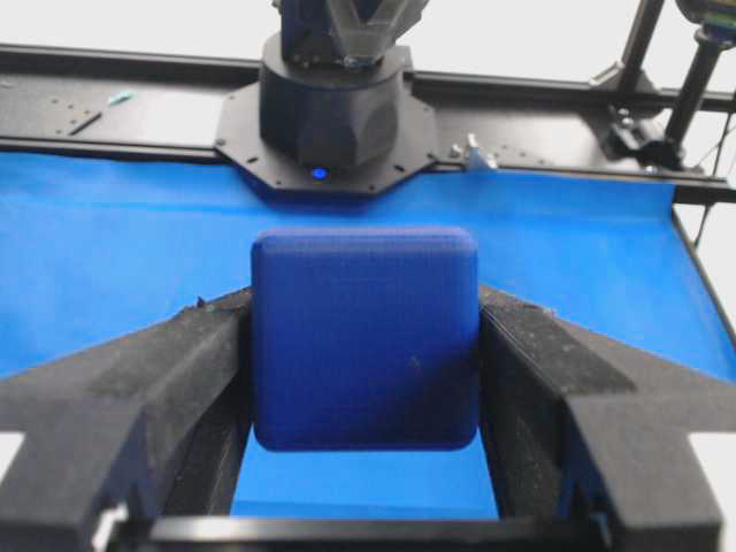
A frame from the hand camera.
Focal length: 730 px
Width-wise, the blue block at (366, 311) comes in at 42 millimeters.
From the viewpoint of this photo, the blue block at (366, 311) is 135 millimeters away.
